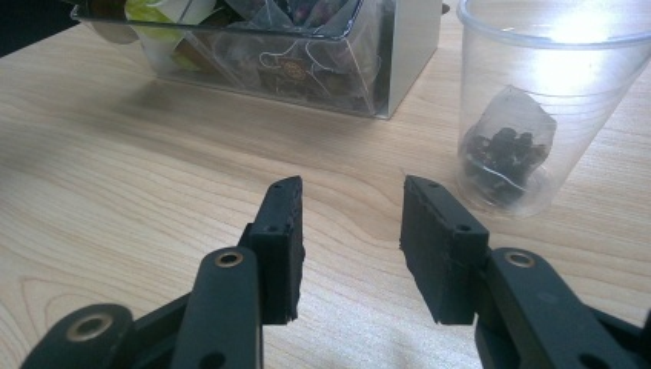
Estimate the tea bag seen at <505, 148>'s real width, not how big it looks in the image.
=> 3.3 centimeters
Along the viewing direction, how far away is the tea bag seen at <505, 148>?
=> 14.7 centimeters
